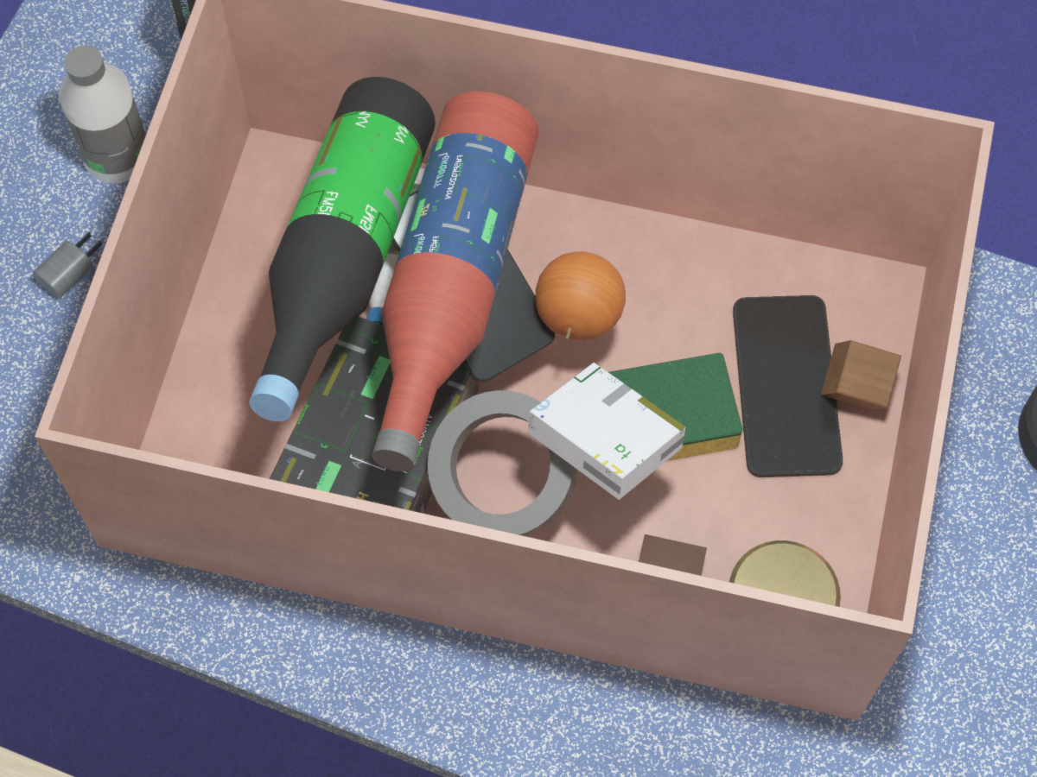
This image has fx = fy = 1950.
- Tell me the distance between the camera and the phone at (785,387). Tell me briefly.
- About 1.57 m.
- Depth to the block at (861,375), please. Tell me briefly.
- 1.52 m or so.
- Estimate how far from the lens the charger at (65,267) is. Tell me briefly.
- Roughly 1.59 m from the viewpoint.
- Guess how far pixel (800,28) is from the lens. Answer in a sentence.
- Pixel (800,28) sits about 2.44 m away.
